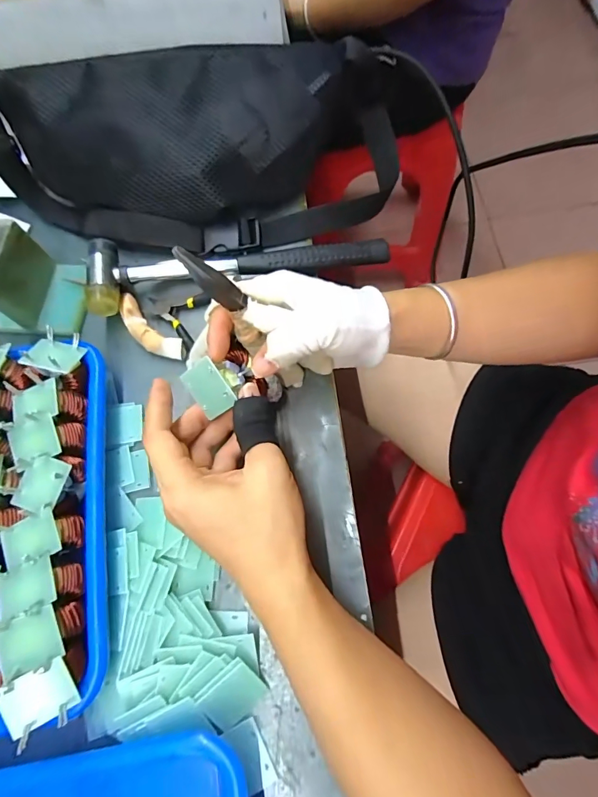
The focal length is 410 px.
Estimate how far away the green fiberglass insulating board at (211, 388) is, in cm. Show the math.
Opposite edges: (192, 365), (226, 412)
True span parallel to the image plane ≈ 3.7 cm
Span in the image = sqrt((226 - 192)^2 + (412 - 365)^2) = 58 px
Distance from the camera = focal length * true span / span in the image = 410 * 3.7 / 58 = 26.2 cm
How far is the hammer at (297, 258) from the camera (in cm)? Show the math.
Opposite edges: (86, 258), (389, 258)
True span parallel to the image plane ≈ 25.1 cm
Span in the image = 389 - 86 = 303 px
Distance from the camera = focal length * true span / span in the image = 410 * 25.1 / 303 = 34.0 cm
